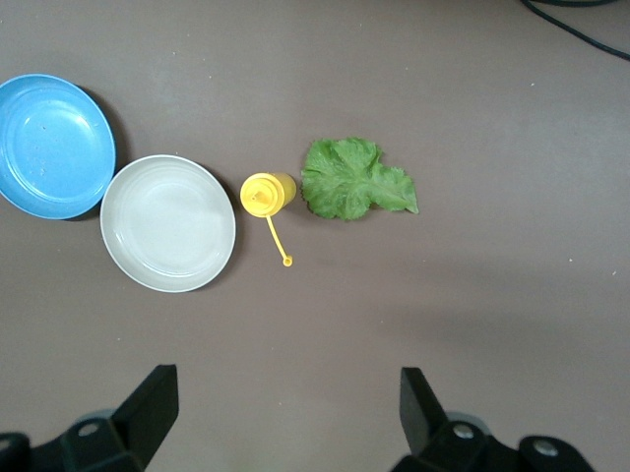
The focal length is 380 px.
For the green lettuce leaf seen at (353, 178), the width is 14.7 cm.
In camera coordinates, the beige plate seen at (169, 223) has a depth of 55.5 cm.
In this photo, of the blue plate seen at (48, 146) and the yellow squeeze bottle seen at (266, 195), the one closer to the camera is the yellow squeeze bottle.
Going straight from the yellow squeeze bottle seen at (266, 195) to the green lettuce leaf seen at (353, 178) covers 16.8 cm.
